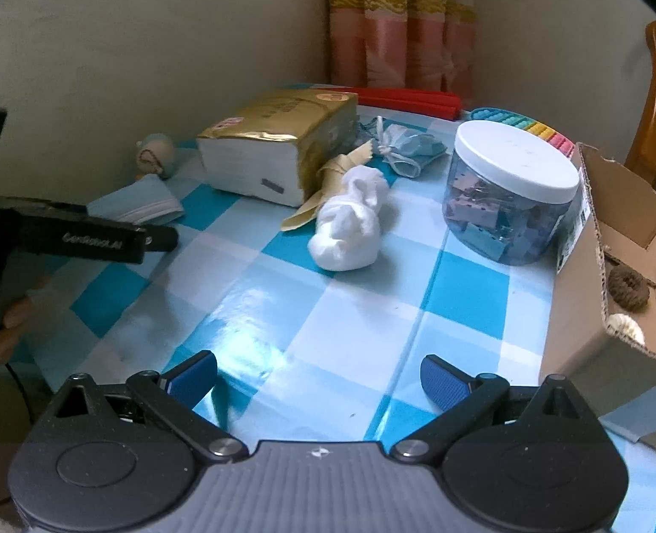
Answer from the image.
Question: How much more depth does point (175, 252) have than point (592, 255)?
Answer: Around 96 mm, I think.

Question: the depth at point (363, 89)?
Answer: I'd estimate 434 mm.

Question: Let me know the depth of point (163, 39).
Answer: Somewhere near 264 mm.

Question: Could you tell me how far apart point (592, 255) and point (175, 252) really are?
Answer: I'd say 272 mm.

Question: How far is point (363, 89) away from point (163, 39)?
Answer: approx 300 mm

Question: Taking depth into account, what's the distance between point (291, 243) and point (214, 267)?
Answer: Looks like 56 mm.

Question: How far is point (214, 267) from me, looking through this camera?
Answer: I'd say 207 mm.

